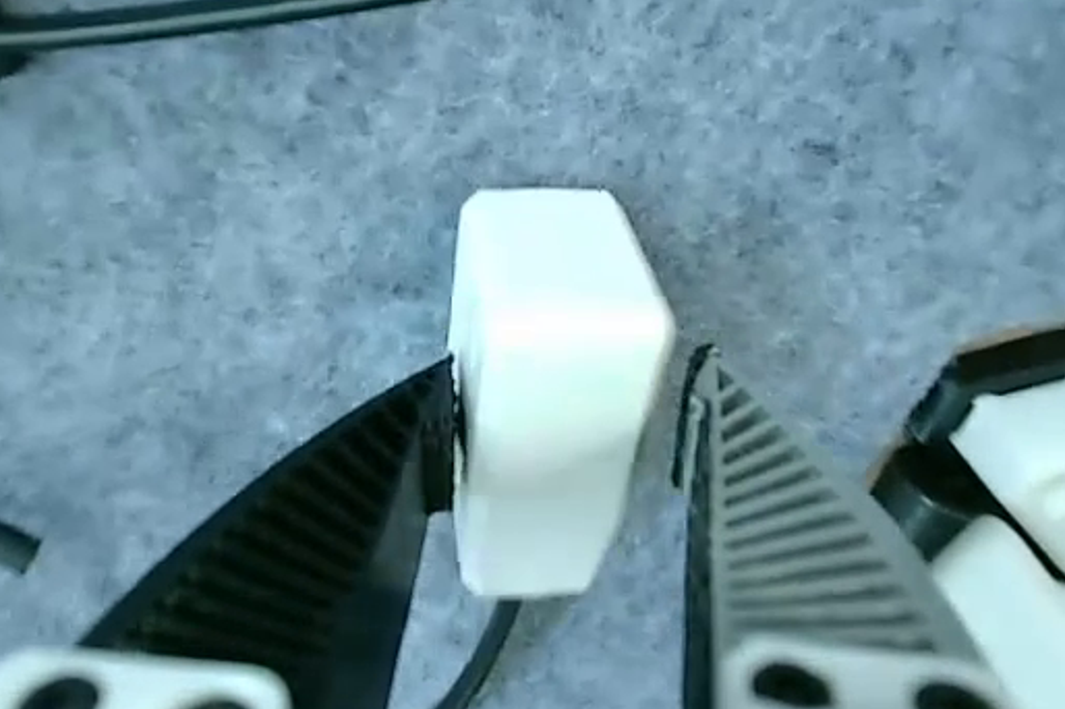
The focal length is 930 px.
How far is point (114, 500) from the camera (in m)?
0.140
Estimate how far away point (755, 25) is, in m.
0.116
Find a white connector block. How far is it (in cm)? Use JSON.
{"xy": [556, 365], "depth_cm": 10.3}
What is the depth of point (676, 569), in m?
0.162
